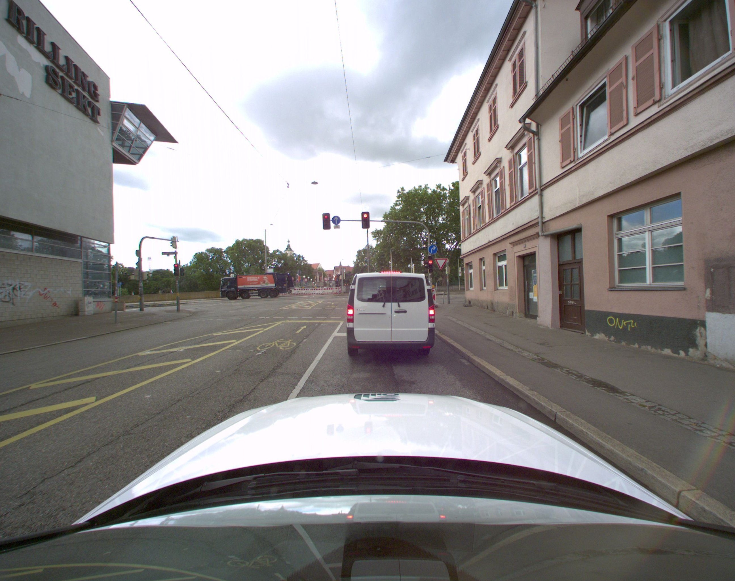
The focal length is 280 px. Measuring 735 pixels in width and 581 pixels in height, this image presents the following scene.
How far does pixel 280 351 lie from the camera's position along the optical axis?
668 centimetres

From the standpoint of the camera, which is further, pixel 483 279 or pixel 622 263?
pixel 483 279

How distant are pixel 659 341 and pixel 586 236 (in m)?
3.09

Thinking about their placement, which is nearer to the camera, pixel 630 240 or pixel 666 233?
pixel 666 233

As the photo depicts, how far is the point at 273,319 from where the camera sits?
41.4 feet

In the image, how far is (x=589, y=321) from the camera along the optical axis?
746 cm

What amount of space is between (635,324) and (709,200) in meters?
2.69

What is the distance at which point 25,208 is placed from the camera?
12526 mm

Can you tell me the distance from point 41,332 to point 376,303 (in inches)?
570

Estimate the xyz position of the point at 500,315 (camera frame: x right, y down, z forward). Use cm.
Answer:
(578, 117, 1248)

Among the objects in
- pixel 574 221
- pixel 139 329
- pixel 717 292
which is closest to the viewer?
pixel 717 292

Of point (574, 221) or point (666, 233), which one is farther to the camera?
point (574, 221)

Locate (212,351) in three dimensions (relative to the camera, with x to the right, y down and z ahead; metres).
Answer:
(-3.91, 1.50, 6.72)

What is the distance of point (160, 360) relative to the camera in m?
5.88

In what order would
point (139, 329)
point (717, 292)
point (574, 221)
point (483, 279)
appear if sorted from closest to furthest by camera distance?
point (717, 292), point (574, 221), point (139, 329), point (483, 279)

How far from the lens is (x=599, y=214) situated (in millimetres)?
7033

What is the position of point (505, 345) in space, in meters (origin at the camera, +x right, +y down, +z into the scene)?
(3.36, 1.41, 6.95)

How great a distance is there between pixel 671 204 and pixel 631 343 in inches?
119

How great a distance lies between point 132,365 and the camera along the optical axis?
5598 millimetres

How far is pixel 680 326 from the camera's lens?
524 cm

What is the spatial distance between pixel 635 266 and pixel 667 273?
0.68 m

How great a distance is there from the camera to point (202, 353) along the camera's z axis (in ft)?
21.6

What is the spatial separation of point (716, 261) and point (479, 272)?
11433 millimetres
